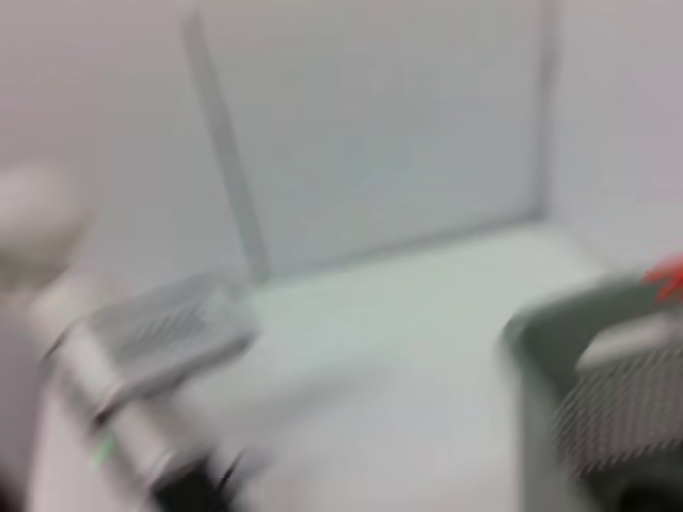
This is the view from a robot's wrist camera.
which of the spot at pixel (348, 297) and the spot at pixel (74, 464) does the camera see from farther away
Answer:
The spot at pixel (348, 297).
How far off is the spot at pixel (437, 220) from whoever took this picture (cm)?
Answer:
~75.0 centimeters.
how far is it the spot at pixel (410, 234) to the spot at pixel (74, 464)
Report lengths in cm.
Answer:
~41.5 centimeters.
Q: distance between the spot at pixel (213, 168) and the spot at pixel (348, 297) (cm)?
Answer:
~20.1 centimeters.
